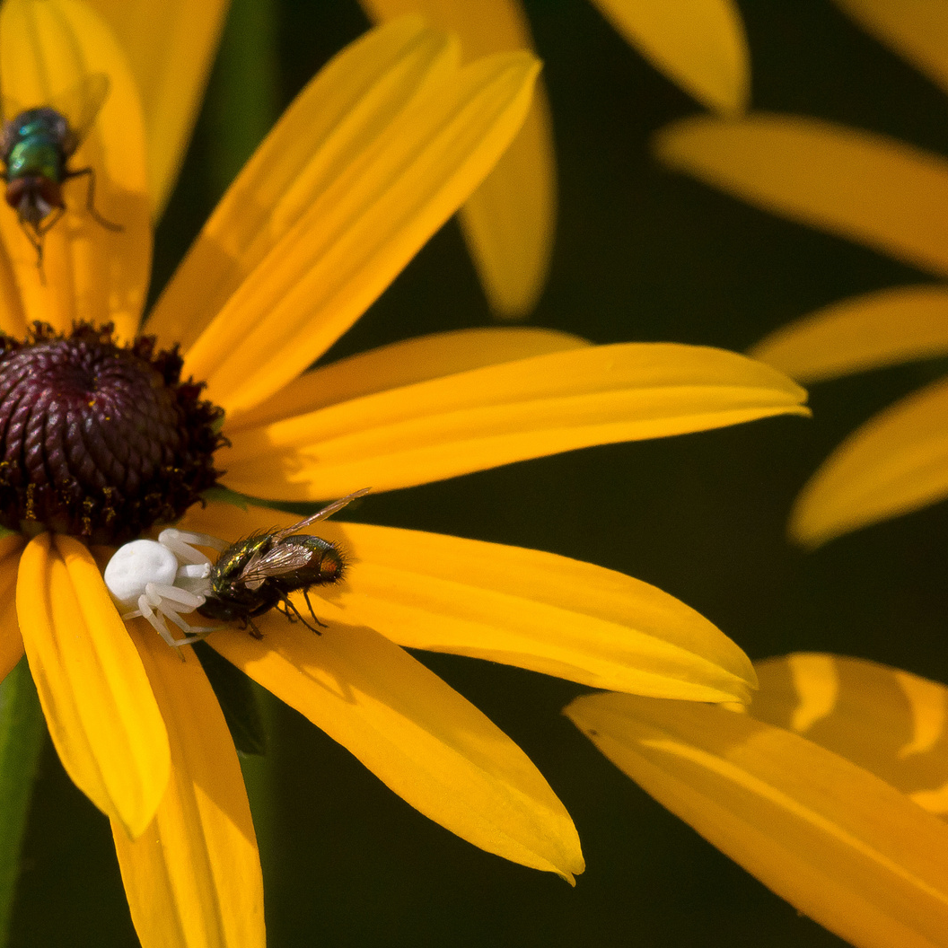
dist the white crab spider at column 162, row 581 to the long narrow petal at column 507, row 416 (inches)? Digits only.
0.8
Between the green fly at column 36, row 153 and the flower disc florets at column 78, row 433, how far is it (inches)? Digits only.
0.7
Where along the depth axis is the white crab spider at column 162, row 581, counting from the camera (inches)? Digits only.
4.4
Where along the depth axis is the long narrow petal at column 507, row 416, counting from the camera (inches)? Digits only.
4.7
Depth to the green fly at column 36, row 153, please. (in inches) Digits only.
4.9
